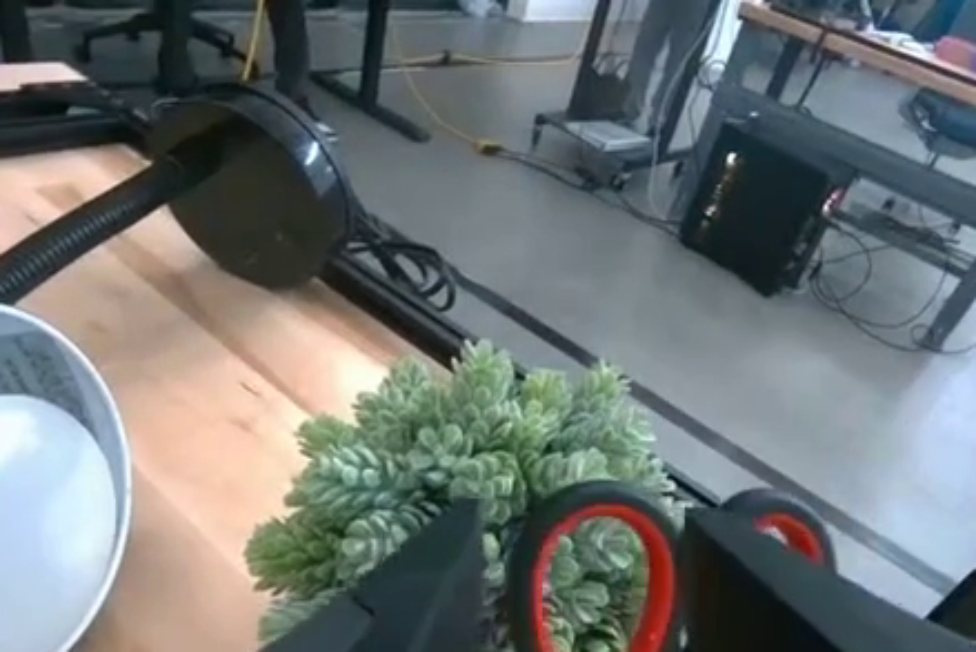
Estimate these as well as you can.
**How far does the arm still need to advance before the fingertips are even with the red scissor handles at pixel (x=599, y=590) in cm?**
Close to 6.8 cm.

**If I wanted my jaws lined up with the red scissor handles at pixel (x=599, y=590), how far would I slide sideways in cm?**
My estimate is 1.0 cm right.

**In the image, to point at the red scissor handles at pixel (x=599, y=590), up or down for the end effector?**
Down in the wrist-cam view.

